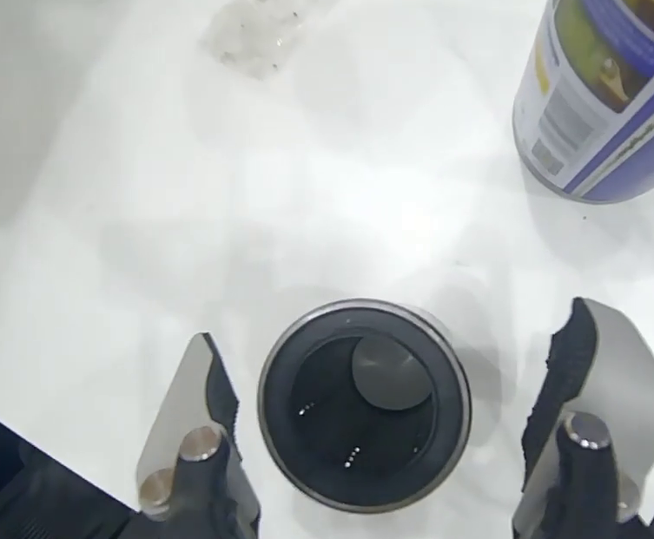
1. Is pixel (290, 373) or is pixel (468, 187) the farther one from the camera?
Pixel (468, 187)
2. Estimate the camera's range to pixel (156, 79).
203 mm
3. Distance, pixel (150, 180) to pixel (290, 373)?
134 mm
